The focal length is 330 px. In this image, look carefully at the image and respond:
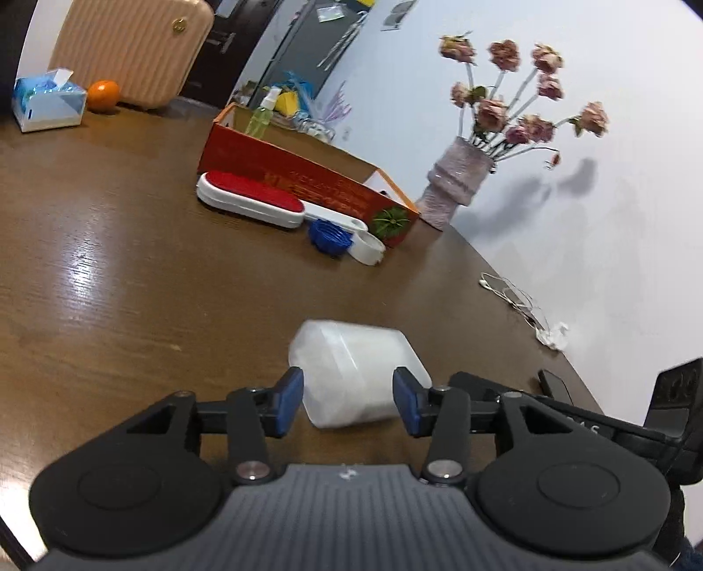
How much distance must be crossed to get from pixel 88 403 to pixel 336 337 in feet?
0.489

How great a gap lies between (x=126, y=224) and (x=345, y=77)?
8.756 feet

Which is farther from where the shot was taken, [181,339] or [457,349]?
[457,349]

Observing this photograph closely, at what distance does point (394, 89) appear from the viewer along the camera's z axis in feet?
5.246

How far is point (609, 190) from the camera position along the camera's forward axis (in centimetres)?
59.3

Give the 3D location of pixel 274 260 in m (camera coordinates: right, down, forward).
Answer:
(-0.073, -0.031, 0.314)

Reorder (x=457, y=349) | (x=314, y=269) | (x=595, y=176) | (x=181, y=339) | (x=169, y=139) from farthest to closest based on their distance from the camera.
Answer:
(x=595, y=176) → (x=169, y=139) → (x=457, y=349) → (x=314, y=269) → (x=181, y=339)

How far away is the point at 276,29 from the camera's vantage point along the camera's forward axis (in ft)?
11.135

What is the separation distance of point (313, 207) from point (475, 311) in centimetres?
30.5

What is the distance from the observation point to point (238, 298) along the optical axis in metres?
0.245

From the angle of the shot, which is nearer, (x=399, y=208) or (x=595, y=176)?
(x=399, y=208)

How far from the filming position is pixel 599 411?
1.667 feet

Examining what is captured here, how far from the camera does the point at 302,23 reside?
7.302ft

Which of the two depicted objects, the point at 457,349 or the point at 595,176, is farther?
the point at 595,176

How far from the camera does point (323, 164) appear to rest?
0.621 m

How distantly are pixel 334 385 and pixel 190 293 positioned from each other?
0.413 ft

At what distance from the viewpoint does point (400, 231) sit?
19.64 inches

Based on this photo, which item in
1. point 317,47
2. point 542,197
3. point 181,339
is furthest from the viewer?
point 317,47

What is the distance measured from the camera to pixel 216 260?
265mm

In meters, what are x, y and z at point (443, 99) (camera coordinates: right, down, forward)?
(0.414, -0.858, 1.238)

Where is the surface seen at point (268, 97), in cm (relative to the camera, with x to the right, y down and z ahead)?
(-13.9, -33.5, 47.9)

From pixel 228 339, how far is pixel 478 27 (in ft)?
5.528

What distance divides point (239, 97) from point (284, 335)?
4411 mm
